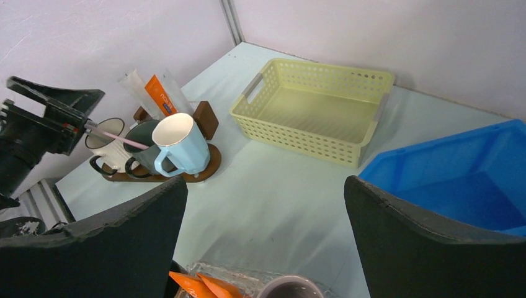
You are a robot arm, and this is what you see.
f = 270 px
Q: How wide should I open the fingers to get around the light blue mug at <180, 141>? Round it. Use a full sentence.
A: The physical width of the light blue mug at <180, 141> comes out to 0.09 metres.
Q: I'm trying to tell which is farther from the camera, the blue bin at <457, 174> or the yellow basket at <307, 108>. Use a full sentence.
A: Depth comparison of the blue bin at <457, 174> and the yellow basket at <307, 108>: the farther is the yellow basket.
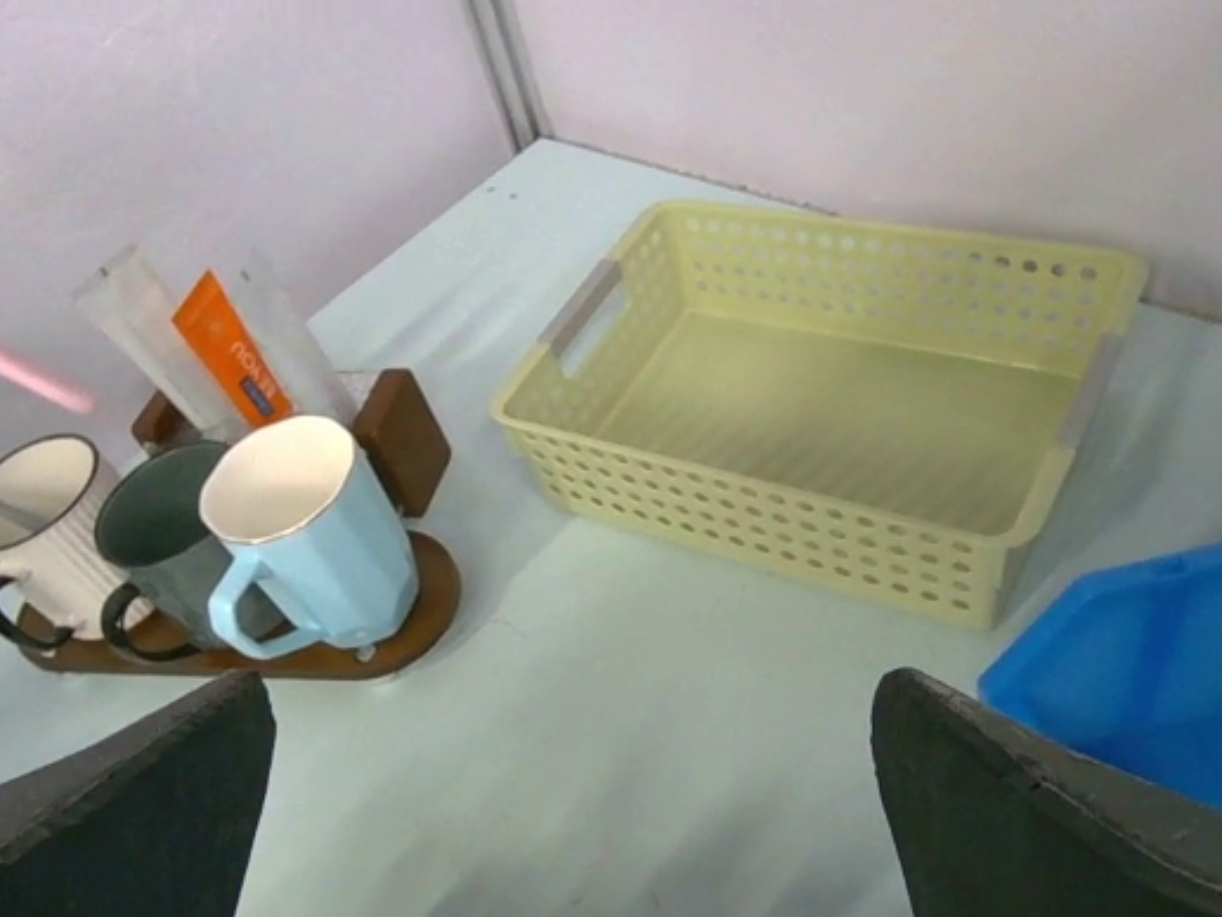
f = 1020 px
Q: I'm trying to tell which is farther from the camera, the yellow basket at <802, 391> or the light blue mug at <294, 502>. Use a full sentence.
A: Depth comparison of the yellow basket at <802, 391> and the light blue mug at <294, 502>: the farther is the yellow basket.
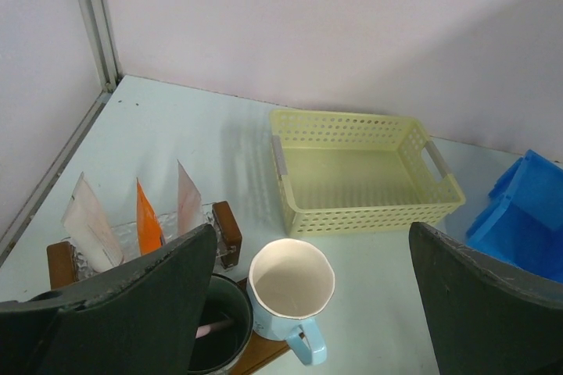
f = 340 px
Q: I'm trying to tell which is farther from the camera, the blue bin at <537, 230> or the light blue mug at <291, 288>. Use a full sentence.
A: Depth comparison of the blue bin at <537, 230> and the light blue mug at <291, 288>: the farther is the blue bin.
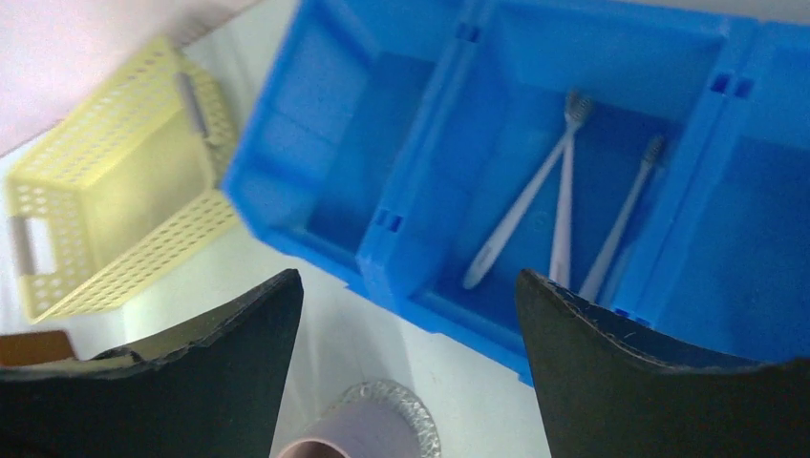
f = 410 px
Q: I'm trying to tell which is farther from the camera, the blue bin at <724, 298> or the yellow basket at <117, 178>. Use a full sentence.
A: Depth comparison of the blue bin at <724, 298> and the yellow basket at <117, 178>: the farther is the yellow basket.
